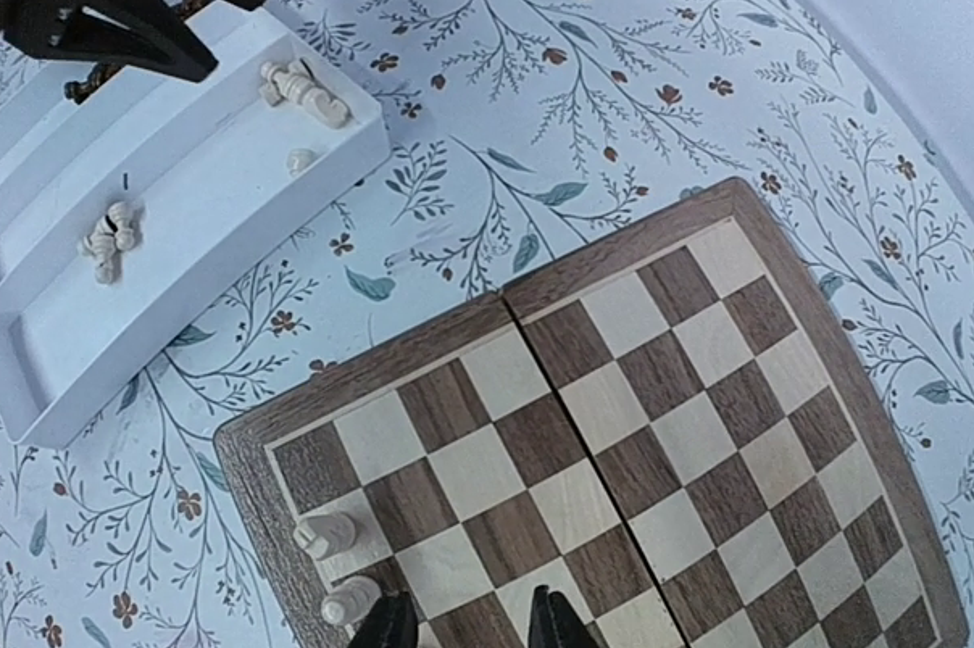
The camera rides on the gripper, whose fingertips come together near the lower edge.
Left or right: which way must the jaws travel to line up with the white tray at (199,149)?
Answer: left
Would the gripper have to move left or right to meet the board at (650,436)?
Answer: right
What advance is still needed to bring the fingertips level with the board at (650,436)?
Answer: 11.5 cm
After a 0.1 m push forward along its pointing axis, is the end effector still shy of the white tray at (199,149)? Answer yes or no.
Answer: yes
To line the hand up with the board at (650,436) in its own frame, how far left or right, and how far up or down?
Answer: 7.7 cm right, then 4.2 cm down
